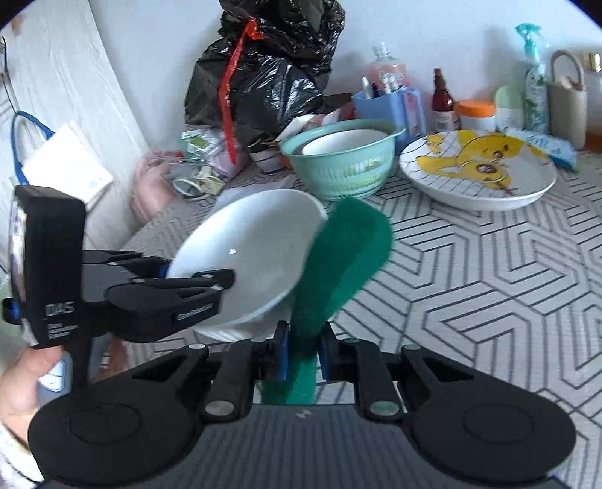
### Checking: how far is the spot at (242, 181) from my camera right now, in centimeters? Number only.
52.2

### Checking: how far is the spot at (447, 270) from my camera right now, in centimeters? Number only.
21.7

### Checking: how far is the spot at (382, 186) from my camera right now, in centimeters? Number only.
34.8

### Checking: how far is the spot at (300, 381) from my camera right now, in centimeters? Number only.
11.6

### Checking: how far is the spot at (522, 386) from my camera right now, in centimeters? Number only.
12.5

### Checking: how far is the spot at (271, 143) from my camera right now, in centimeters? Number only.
43.9

